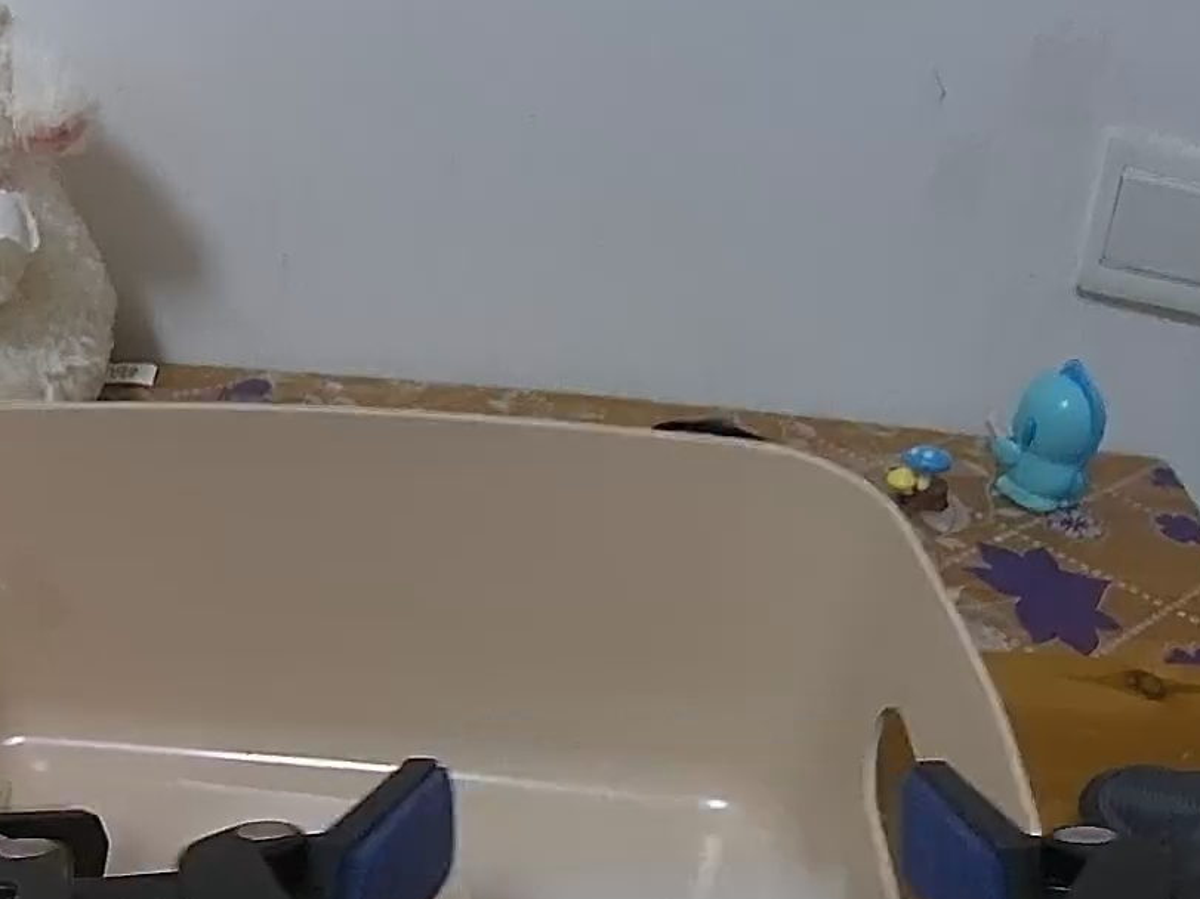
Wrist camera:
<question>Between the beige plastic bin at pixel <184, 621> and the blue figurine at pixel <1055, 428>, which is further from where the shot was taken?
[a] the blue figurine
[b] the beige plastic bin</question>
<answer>a</answer>
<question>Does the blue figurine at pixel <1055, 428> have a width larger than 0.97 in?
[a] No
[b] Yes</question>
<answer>b</answer>
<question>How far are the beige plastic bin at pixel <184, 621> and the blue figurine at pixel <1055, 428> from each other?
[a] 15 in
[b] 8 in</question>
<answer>a</answer>
